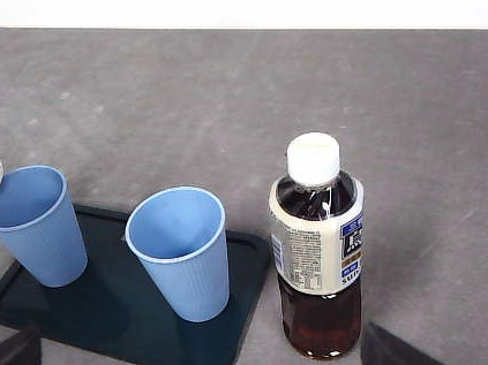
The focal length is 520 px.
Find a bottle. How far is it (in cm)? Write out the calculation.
Position in the image: (315, 202)
Endpoints: (273, 245), (360, 247)
Span in the image = √((360 - 273)² + (247 - 245)²) = 87 px
Actual span ≈ 5.6 cm
Depth = focal length × actual span / span in the image = 520 × 5.6 / 87 = 33.5 cm
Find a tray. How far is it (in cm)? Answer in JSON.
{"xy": [113, 313], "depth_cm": 49.3}
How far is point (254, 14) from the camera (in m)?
0.79
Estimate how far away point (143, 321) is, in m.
0.48
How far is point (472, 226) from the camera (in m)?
0.50
